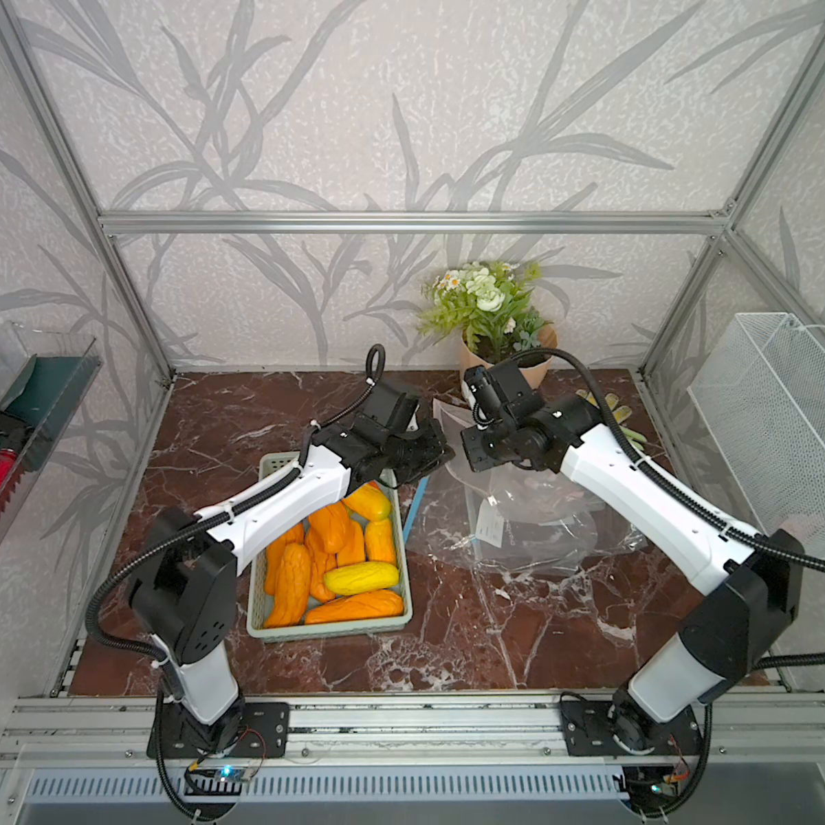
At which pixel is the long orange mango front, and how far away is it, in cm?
(363, 604), 82.0 cm
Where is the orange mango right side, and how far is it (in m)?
(380, 533), 0.907 m
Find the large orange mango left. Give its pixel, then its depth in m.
(293, 584), 0.809 m
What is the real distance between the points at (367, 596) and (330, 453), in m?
0.343
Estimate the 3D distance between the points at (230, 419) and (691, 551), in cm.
93.4
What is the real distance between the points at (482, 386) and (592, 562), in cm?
49.2
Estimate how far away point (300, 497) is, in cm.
54.7
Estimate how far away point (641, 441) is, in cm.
109.1
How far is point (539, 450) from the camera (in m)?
0.556
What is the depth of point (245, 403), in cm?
117.2
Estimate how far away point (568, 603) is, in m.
0.873
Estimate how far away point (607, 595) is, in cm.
88.8
